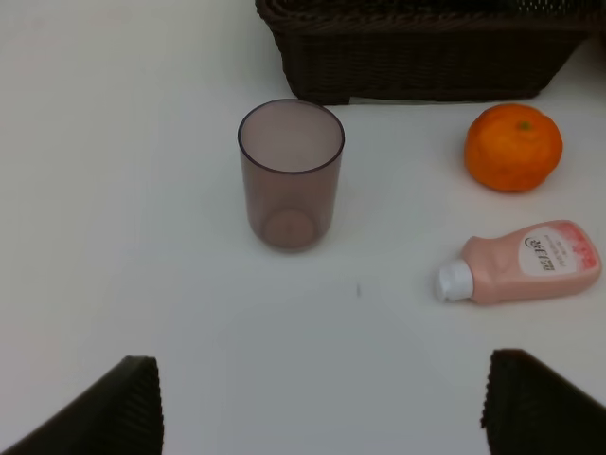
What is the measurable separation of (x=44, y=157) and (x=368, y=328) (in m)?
0.311

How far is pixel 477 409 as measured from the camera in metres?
0.372

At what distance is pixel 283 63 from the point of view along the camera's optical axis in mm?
515

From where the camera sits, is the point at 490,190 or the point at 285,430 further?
the point at 490,190

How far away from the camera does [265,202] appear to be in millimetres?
389

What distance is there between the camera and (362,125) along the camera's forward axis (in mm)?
526

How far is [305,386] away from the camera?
38.1cm

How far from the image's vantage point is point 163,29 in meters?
0.601

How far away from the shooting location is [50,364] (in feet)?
1.274

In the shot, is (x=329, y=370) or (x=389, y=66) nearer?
(x=329, y=370)

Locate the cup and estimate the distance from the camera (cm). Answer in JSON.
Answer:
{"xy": [291, 174], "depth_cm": 35.7}

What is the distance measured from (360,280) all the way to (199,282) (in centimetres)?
12.0

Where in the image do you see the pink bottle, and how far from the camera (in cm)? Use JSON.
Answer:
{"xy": [521, 275], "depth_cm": 39.9}

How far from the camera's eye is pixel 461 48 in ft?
1.589

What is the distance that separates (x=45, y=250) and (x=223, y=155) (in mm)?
161

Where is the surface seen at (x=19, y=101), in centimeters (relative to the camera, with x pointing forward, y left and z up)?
(53.7, 26.0, 11.4)

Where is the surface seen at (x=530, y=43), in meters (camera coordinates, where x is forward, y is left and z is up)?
(0.483, -0.191, 0.151)

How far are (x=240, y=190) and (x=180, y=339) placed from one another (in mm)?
138

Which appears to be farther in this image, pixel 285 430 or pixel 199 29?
pixel 199 29
